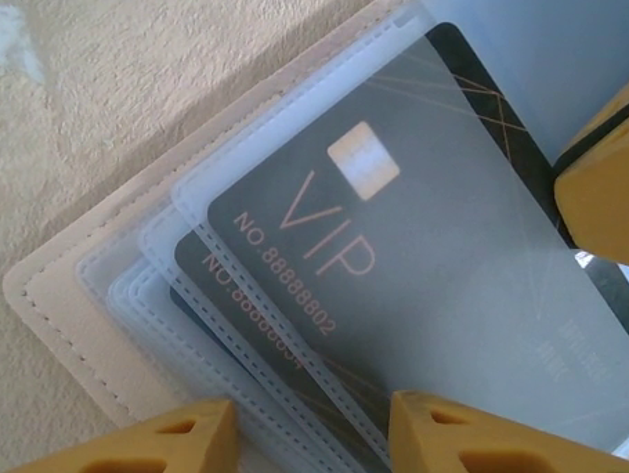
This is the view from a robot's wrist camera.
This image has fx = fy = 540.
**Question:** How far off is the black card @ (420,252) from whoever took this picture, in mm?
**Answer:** About 97 mm.

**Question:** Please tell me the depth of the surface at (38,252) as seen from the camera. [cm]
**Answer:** 9.3 cm from the camera.

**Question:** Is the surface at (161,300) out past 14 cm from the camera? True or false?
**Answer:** false

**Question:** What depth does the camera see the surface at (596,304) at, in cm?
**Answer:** The depth is 10.5 cm.

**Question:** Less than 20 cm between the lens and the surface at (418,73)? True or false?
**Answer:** true

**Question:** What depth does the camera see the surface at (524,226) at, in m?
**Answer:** Looks like 0.101 m.

